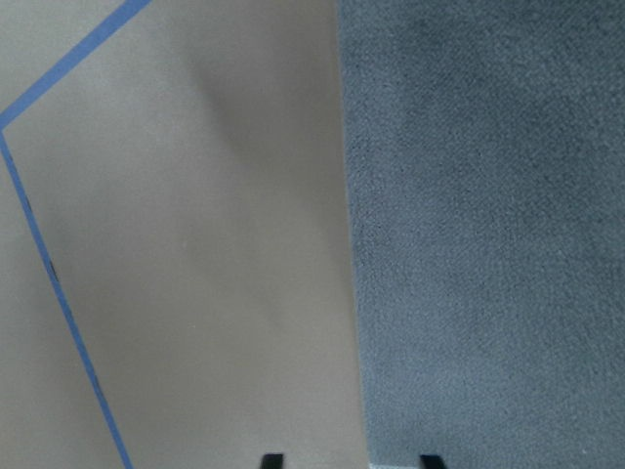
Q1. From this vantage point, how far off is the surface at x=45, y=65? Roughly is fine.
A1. Around 12 inches.

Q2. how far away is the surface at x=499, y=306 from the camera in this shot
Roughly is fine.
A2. About 8 inches from the camera.

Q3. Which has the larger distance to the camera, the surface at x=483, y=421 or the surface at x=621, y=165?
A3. Probably the surface at x=483, y=421.

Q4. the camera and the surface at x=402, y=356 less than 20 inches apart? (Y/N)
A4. Y.

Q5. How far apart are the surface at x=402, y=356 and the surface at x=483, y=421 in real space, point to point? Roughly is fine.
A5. Straight line: 2 inches.

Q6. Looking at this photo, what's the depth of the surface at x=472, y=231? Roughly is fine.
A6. 8 inches.

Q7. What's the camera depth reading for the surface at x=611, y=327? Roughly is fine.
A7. About 7 inches.

